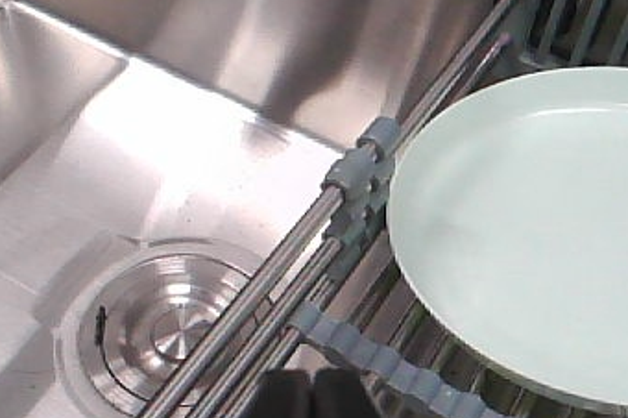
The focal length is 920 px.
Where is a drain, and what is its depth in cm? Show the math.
Position in the image: (150, 311)
Endpoints: (87, 382), (205, 243)
Apparent size = √((205 − 87)² + (382 − 243)²) = 182 px
Real size ≈ 10.5 cm
Distance from the camera = focal length × real size / apparent size = 920 × 10.5 / 182 = 53.1 cm
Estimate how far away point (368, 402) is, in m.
0.105
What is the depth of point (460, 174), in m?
0.370
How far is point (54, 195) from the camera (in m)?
0.553
